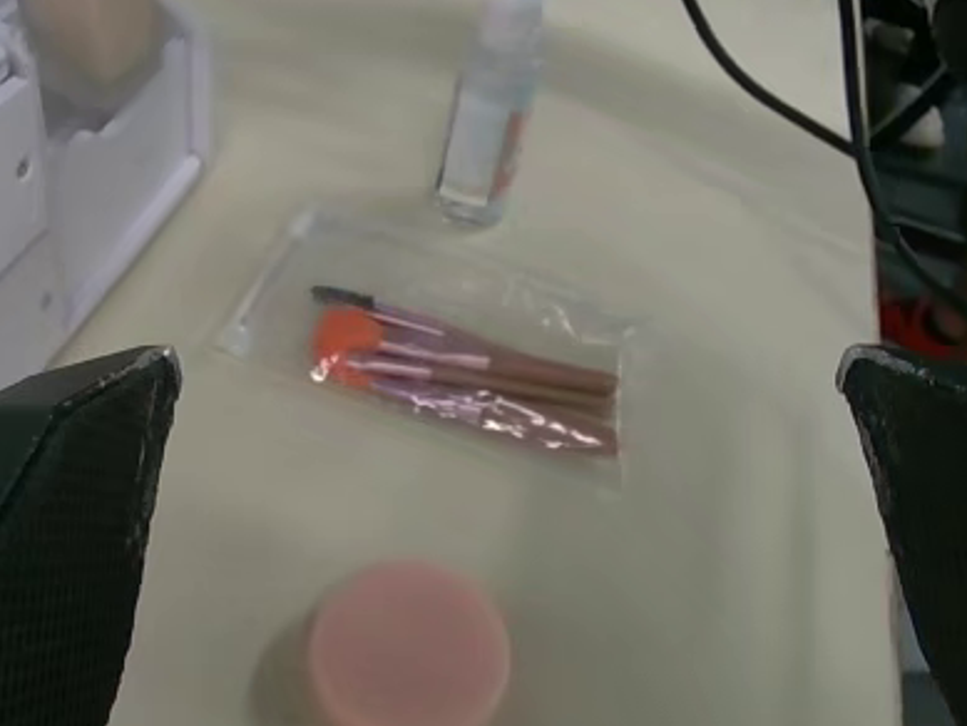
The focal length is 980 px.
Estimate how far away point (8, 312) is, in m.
0.268
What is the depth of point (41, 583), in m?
0.067
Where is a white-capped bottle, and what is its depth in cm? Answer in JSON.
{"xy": [498, 88], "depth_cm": 37.9}
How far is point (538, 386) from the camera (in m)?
0.355
